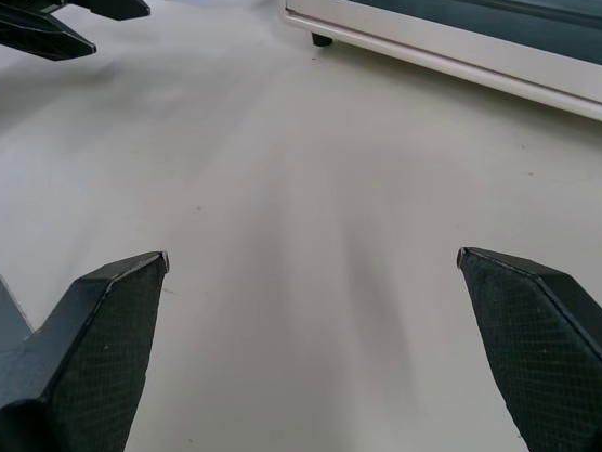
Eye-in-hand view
**Quick one: depth of point (146,197)? In m, please.**
0.234

**Checking: how far is point (550,388) from point (115,230)? In m, please.**
0.203

**Of point (550,388) and point (538,78), which has the smaller depth?**
point (550,388)

**What's the camera depth reading for point (357,202)? In m, please.**
0.222

**Depth reading at point (383,294)? In m, please.**
0.181

**Point (115,230) or point (112,313): which one is nearer the camera?**
point (112,313)

**What's the straight distance from point (538,78) over to point (146,197)? In m, please.**
0.227

